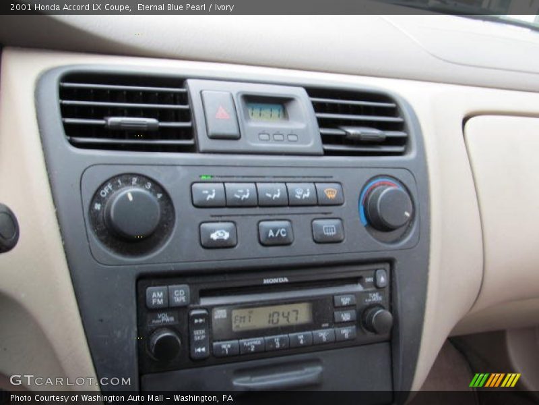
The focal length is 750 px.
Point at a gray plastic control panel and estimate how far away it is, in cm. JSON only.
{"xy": [254, 119], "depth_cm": 56.9}
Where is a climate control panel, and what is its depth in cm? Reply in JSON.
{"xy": [244, 211], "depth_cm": 53.8}
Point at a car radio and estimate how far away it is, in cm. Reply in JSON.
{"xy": [259, 316], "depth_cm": 54.9}
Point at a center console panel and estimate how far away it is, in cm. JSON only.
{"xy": [238, 228], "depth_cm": 53.6}
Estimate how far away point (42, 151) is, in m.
0.506
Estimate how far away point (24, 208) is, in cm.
49.6
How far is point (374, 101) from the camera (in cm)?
61.7
